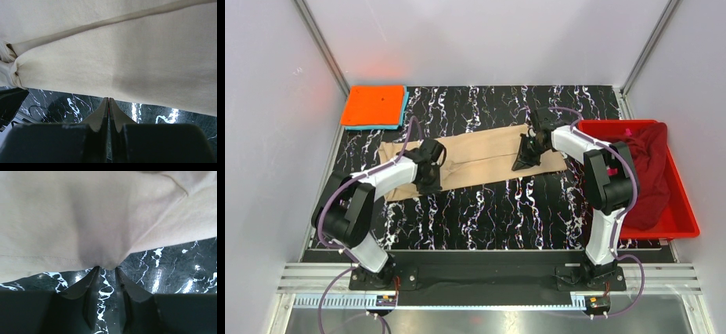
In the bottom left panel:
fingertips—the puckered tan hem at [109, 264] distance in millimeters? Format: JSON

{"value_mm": 15}

